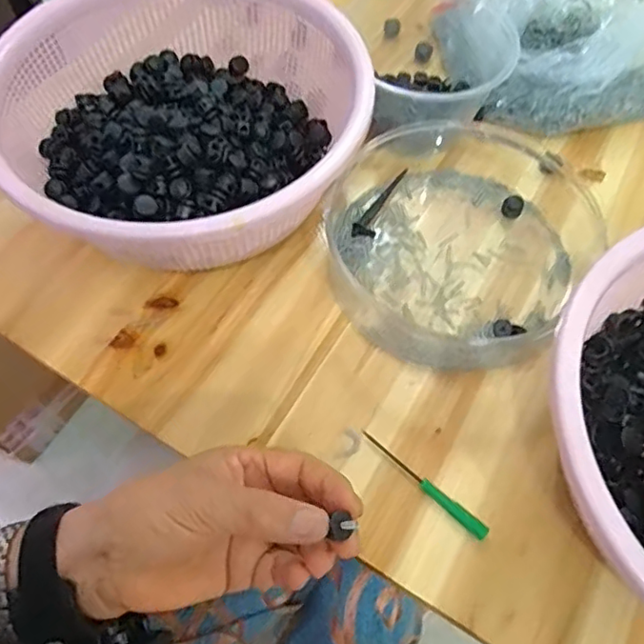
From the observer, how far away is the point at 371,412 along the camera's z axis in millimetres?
413

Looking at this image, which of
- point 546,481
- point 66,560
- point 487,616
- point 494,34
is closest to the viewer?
point 66,560

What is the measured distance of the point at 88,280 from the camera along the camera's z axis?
46.2cm

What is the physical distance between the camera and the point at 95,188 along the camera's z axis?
0.436 m

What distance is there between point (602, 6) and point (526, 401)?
0.415 m

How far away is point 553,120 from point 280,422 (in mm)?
369

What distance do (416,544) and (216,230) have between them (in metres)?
0.233

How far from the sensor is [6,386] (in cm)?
89.6

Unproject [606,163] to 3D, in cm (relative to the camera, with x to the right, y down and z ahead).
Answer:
(25.7, -14.3, 53.0)

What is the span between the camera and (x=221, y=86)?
1.699 feet

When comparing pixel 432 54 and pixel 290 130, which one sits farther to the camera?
pixel 432 54

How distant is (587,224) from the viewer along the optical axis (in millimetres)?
498

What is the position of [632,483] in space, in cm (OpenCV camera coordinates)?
(19.8, 10.3, 37.5)

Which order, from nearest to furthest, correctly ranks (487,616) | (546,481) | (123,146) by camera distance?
(487,616), (546,481), (123,146)

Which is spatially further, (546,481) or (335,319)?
(335,319)

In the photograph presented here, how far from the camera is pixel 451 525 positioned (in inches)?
14.76

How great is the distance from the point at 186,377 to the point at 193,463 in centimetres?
13.2

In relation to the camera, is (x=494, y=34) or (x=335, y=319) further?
(x=494, y=34)

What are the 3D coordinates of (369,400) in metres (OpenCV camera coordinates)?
(0.033, 0.056, 0.418)

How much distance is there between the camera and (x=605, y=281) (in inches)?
13.65

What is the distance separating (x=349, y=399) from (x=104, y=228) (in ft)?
0.651

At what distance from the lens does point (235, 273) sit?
1.533ft

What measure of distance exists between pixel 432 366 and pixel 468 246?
11.1 cm
